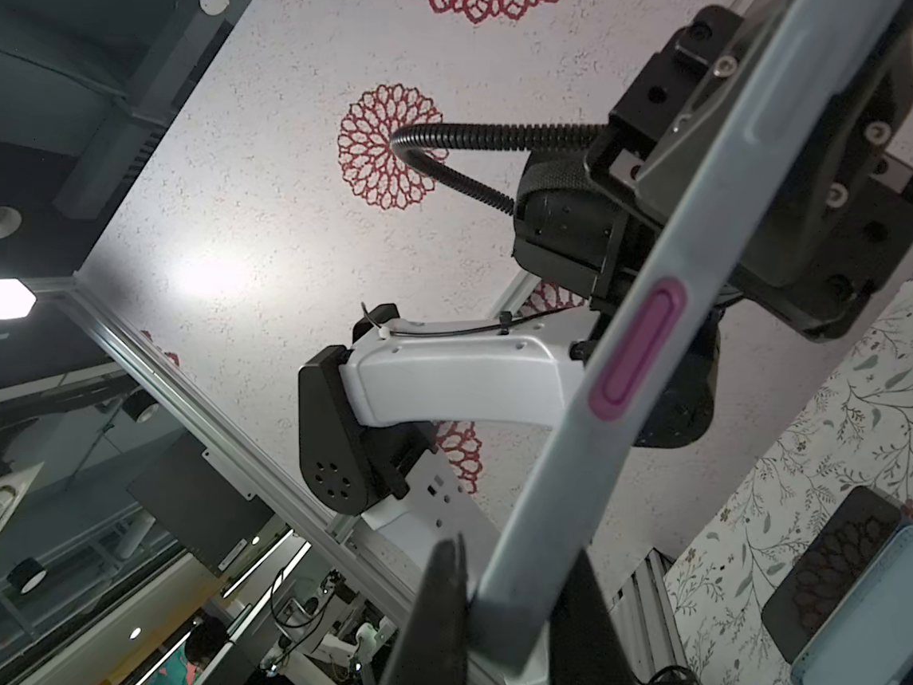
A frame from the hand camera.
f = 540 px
(1) Along the approach axis, how far is the phone case at 713,219 ahead of the jaws?
Solution: 1.3 cm in the pointing direction.
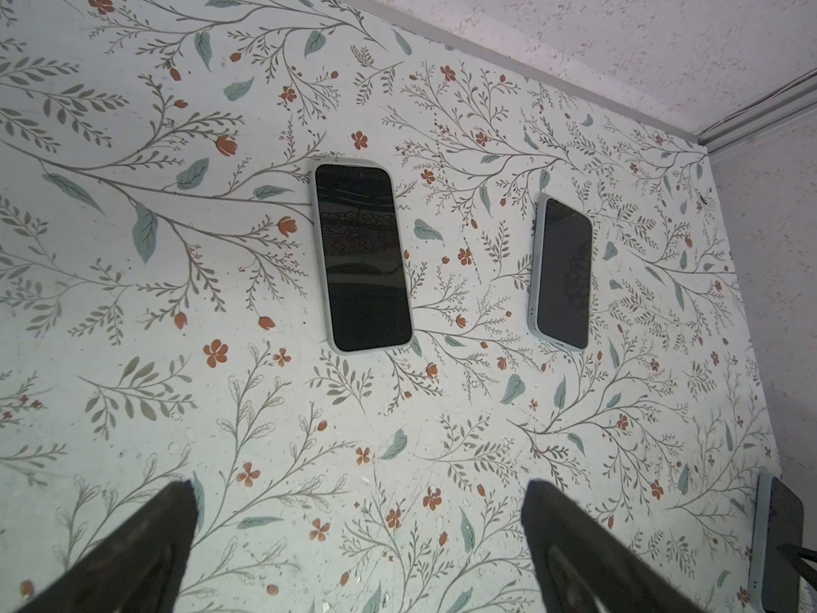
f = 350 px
(2) Along the approach axis, how far is the cased phone at 359,259 ahead of the jaws?
Solution: 21.1 cm in the pointing direction.
